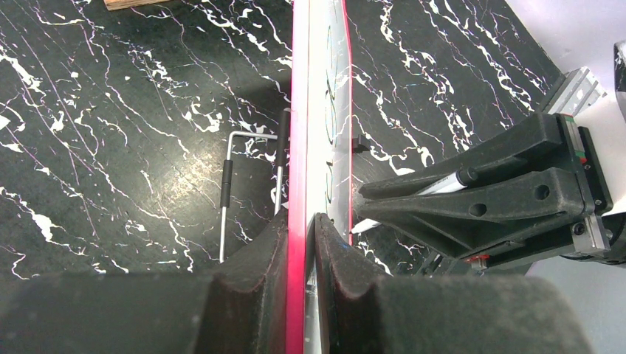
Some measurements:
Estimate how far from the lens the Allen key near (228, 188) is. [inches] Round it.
About 14 inches.
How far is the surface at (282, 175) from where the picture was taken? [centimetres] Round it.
About 38 centimetres.
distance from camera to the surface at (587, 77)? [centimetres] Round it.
About 59 centimetres.
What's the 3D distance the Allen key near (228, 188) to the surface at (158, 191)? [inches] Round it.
About 3 inches.
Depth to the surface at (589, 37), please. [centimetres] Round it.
About 54 centimetres.
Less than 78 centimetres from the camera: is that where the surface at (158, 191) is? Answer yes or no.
Yes.
